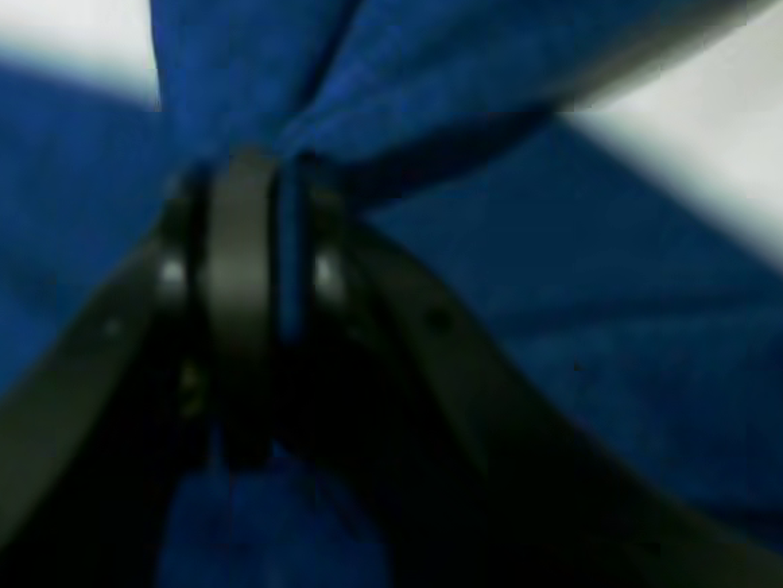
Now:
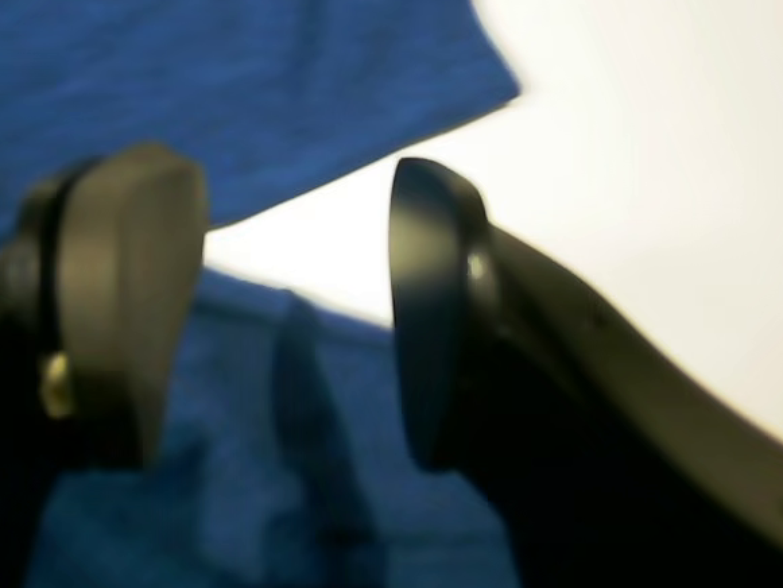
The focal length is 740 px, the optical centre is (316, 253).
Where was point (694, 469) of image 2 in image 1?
on the gripper
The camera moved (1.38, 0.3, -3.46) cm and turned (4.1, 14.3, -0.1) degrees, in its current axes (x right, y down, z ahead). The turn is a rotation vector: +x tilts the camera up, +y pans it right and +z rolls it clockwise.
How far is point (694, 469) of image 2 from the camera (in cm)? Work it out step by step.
In image 1: it moves with the camera, so can't triangulate
Estimated depth ≈ 5.5 cm
